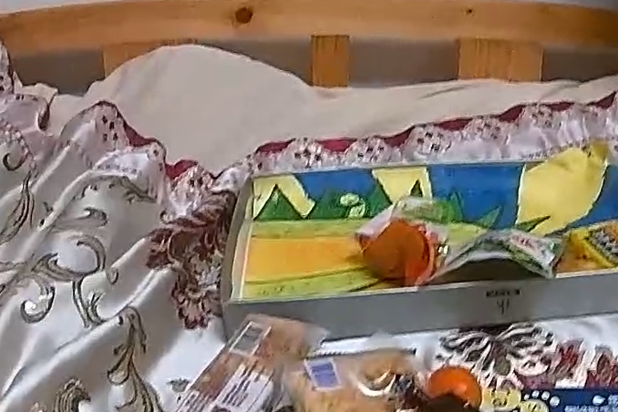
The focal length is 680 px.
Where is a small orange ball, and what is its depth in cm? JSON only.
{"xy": [454, 386], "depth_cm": 35.5}
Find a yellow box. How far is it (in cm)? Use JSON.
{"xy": [616, 245], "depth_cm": 48.9}
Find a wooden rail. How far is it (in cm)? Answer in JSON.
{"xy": [283, 15], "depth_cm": 77.1}
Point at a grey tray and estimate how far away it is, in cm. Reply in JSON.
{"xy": [466, 298], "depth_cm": 42.1}
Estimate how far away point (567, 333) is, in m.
0.414
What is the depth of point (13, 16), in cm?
74.5
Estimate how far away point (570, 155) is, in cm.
62.0
